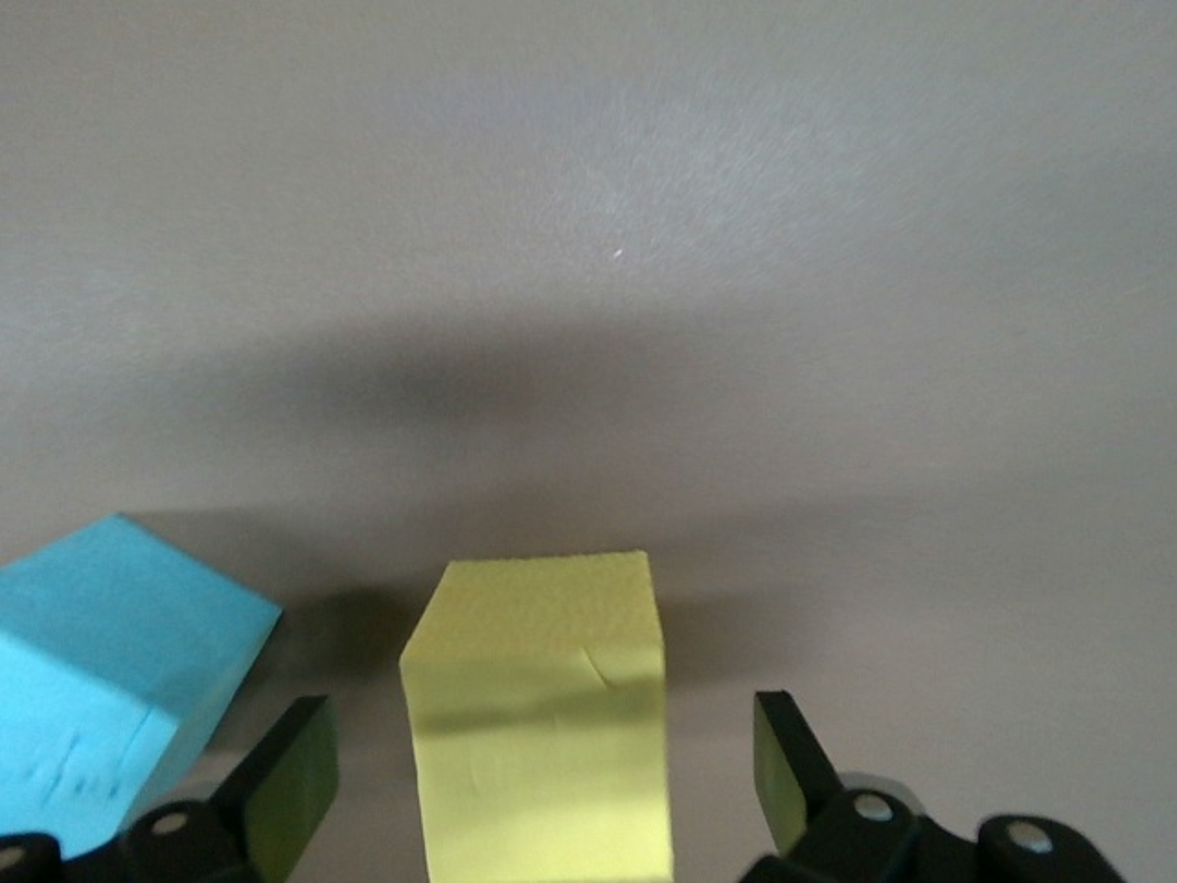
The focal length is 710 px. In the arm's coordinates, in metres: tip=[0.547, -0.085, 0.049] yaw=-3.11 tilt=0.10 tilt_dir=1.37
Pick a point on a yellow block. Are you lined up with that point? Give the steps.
Yellow block: pixel (534, 670)
Where the gripper would land: (546, 703)
Error right in the image ~ -0.002 m
Error up in the image ~ 0.014 m
Image right, in the arm's axes = (cos(yaw), sin(yaw)) = (cos(-3.11), sin(-3.11)) = (-1.000, -0.032)
Image up, in the arm's axes = (-sin(yaw), cos(yaw)) = (0.032, -1.000)
Move = error right * image right + error up * image up = -0.002 * (-1.000, -0.032) + 0.014 * (0.032, -1.000) = (0.002, -0.014) m
New position = tip + move = (0.547, -0.085) + (0.002, -0.014) = (0.549, -0.099) m
Distance to move = sqrt(0.002**2 + (-0.014)**2) = 0.014 m
Lined up (within 0.02 m)? 0.014 < 0.02, so yes
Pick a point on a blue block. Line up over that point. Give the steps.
Blue block: pixel (129, 642)
Where the gripper would land: (546, 703)
Error right in the image ~ -0.107 m
Error up in the image ~ 0.007 m
Image right, in the arm's axes = (cos(yaw), sin(yaw)) = (cos(-3.11), sin(-3.11)) = (-1.000, -0.032)
Image up, in the arm's axes = (-sin(yaw), cos(yaw)) = (0.032, -1.000)
Move = error right * image right + error up * image up = -0.107 * (-1.000, -0.032) + 0.007 * (0.032, -1.000) = (0.107, -0.004) m
New position = tip + move = (0.547, -0.085) + (0.107, -0.004) = (0.654, -0.089) m
Distance to move = sqrt(0.107**2 + (-0.004)**2) = 0.107 m
Lined up before the move (within 0.02 m)? 0.107 >= 0.02, so no
